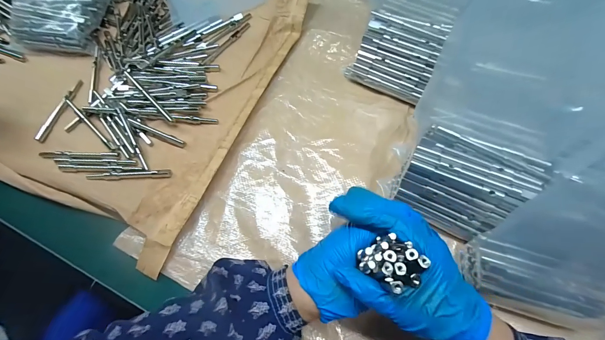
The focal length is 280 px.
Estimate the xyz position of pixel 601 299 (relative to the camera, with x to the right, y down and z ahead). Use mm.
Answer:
(258, 112, 243)

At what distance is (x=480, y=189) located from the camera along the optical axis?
0.267 metres

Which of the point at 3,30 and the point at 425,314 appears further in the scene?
the point at 3,30

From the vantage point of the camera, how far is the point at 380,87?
40.0 cm

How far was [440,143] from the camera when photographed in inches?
11.11

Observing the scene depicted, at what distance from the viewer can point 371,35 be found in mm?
368

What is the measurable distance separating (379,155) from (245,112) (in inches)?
7.43

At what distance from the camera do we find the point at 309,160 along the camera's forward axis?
0.366 meters

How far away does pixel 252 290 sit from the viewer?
0.247 m

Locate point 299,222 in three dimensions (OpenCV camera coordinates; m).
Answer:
(-0.004, 0.062, 0.331)

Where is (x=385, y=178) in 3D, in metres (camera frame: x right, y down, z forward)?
(0.103, 0.011, 0.353)

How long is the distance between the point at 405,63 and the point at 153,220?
36.4 cm

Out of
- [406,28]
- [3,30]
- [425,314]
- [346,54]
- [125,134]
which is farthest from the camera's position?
[3,30]

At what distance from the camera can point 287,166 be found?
1.182 feet

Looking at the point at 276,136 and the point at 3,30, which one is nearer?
the point at 276,136

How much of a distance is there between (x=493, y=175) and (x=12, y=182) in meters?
0.577

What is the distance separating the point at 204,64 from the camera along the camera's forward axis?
0.449 metres

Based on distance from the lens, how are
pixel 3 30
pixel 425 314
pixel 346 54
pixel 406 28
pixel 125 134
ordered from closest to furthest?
pixel 425 314, pixel 406 28, pixel 125 134, pixel 346 54, pixel 3 30

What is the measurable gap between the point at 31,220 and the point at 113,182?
0.109 metres

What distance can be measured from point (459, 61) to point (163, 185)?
38.3 cm

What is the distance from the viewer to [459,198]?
0.284 meters

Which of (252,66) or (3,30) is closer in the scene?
(252,66)

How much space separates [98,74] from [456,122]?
522 mm
